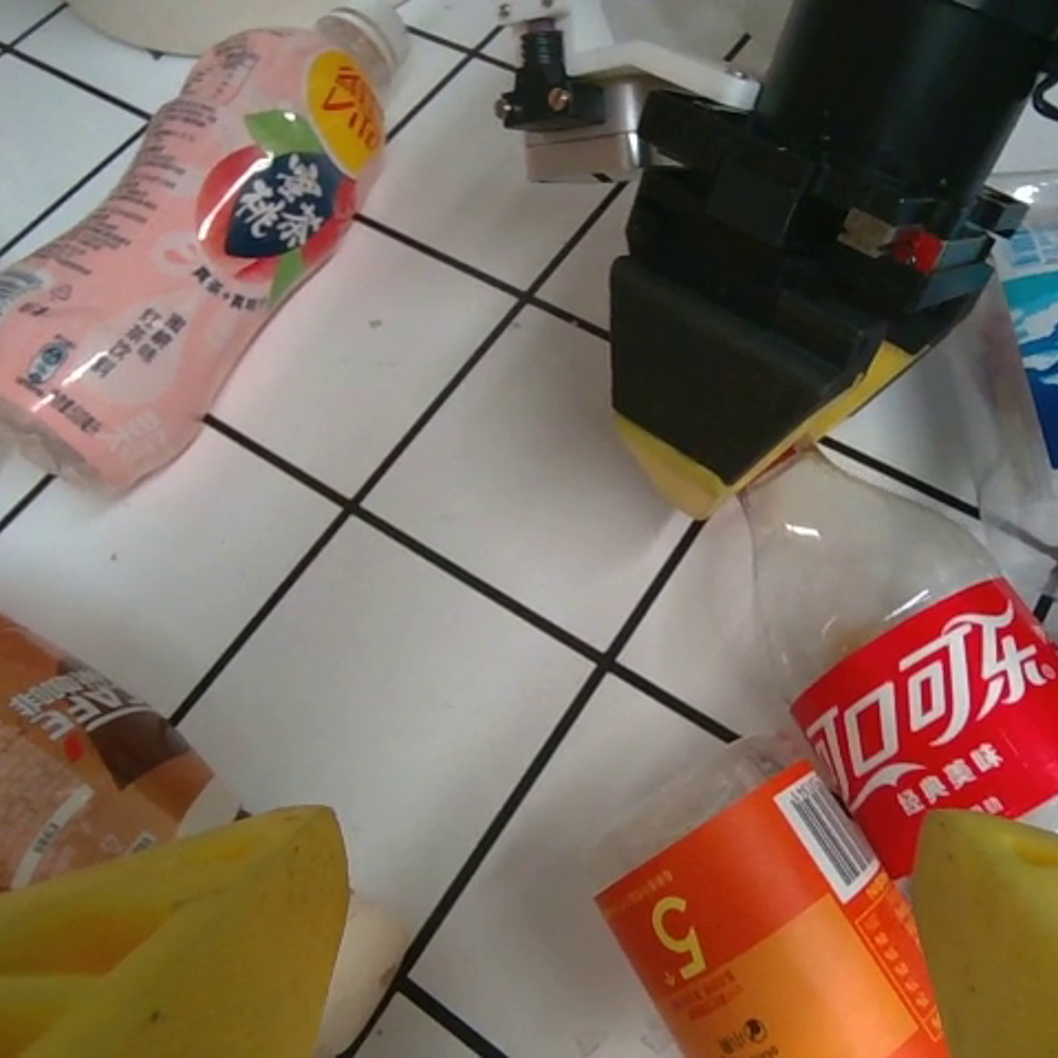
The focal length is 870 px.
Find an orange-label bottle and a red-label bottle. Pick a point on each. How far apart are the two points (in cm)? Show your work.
Orange-label bottle: at (774, 926), depth ≈ 16.6 cm
Red-label bottle: at (948, 730), depth ≈ 18.0 cm
Difference across the image ≈ 5.2 cm
Depth difference = 18.0 - 16.6 = 1.4 cm
Distance = √(difference across the image² + depth difference²) = √(5.2² + 1.4²) = 5.4 cm
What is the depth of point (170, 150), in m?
0.273
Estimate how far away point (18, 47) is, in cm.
40.3
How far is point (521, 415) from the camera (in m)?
0.296
